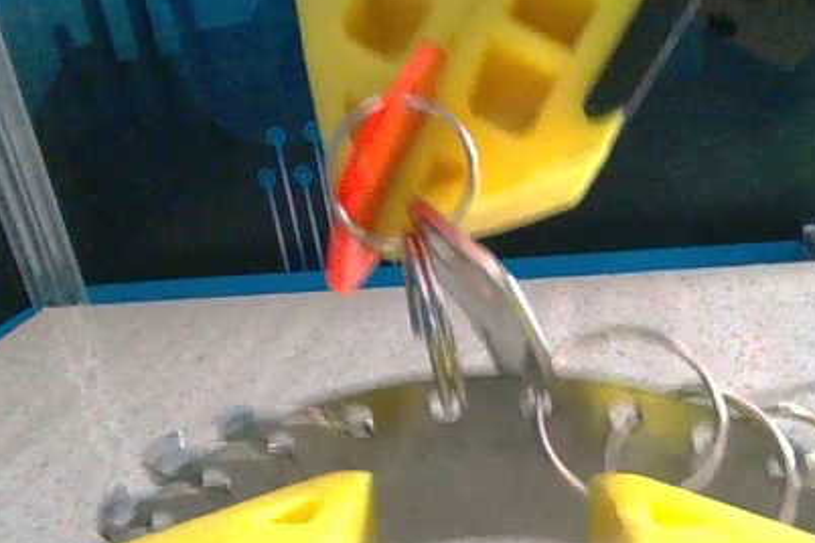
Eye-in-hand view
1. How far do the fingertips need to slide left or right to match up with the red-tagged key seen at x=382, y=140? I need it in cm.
1.3 centimeters to the left.
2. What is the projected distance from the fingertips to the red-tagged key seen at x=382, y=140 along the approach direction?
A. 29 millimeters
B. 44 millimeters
A. 29 millimeters
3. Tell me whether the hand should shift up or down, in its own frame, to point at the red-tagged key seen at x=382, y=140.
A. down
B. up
B. up
